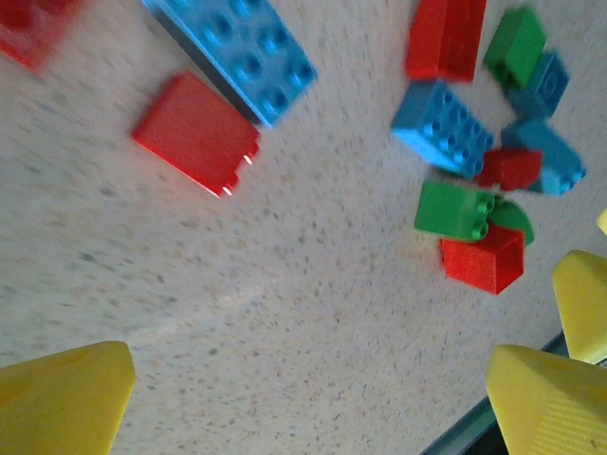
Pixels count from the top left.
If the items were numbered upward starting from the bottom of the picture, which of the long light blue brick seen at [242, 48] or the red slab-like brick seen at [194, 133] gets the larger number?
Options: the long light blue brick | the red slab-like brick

the long light blue brick

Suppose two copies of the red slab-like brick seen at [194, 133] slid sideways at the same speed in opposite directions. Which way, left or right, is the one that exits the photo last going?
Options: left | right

right

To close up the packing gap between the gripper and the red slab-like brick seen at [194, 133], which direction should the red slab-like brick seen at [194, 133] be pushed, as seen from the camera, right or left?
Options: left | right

right

